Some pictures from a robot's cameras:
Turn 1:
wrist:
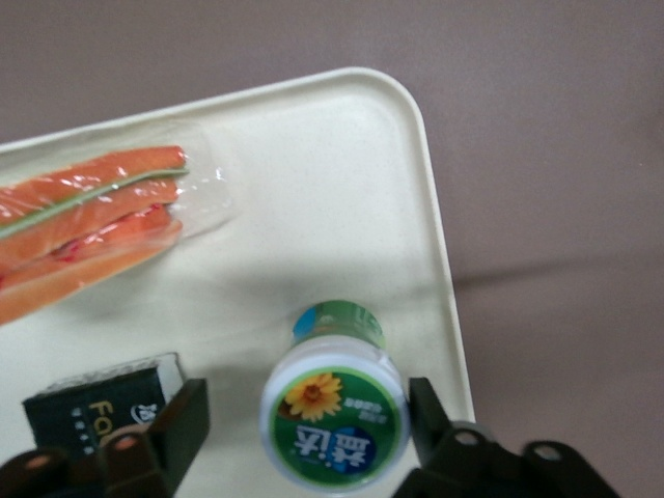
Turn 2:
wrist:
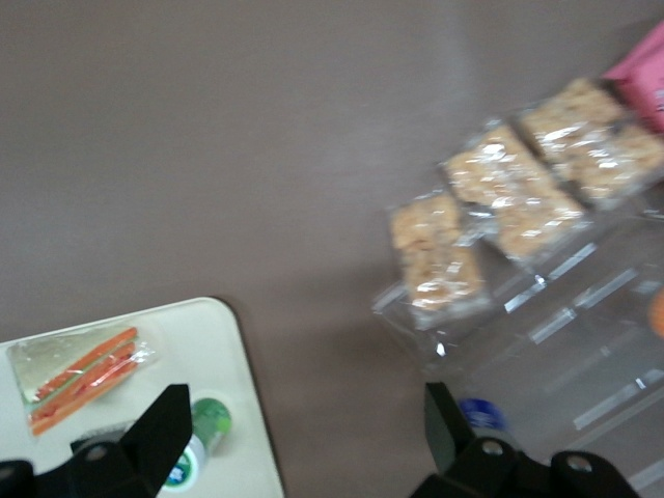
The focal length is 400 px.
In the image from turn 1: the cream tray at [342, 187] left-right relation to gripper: Right
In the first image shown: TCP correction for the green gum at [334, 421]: 0.4 in to the right, then 0.1 in down
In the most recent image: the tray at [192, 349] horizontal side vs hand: Left
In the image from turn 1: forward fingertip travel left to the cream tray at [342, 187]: 2.6 in
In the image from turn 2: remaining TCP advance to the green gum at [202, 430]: 8.7 in
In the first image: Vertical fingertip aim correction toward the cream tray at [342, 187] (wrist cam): Up
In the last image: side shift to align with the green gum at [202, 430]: 4.9 in to the left
